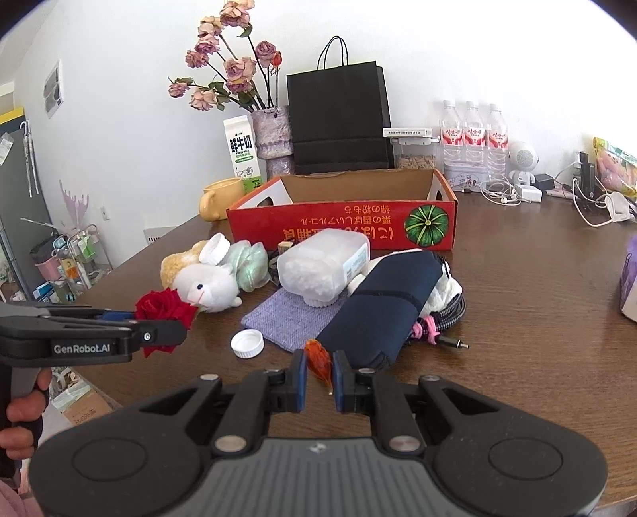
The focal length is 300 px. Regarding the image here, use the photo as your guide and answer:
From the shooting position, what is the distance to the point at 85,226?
60.31 inches

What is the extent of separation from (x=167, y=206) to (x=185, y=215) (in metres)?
0.122

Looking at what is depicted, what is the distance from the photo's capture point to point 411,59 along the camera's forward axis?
1.901 ft

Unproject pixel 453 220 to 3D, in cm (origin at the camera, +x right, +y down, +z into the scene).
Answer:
(17.1, -8.6, 34.4)

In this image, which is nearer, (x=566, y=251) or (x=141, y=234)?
(x=566, y=251)

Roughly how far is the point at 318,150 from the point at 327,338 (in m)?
0.628

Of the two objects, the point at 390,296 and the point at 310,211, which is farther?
the point at 310,211

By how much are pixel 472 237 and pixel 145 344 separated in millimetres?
431

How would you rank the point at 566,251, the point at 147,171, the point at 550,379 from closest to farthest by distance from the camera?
the point at 550,379
the point at 566,251
the point at 147,171

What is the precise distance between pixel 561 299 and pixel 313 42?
85.5cm

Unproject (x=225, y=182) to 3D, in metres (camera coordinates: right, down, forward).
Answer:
(-0.228, -0.253, 0.661)

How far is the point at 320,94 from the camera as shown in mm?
631

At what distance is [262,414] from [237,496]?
30 mm

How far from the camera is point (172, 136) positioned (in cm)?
96.0

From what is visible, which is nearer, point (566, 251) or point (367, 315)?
point (367, 315)

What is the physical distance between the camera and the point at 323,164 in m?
0.731

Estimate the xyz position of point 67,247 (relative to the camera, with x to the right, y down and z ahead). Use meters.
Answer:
(-1.566, -0.250, 1.330)

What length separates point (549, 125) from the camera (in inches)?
20.43

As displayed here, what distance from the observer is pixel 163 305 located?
204 mm

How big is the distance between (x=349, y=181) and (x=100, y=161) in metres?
1.474

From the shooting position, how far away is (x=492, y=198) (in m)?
0.555

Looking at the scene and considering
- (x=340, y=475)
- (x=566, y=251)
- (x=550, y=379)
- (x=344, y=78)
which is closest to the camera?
(x=340, y=475)

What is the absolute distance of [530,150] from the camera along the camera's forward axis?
0.542 metres
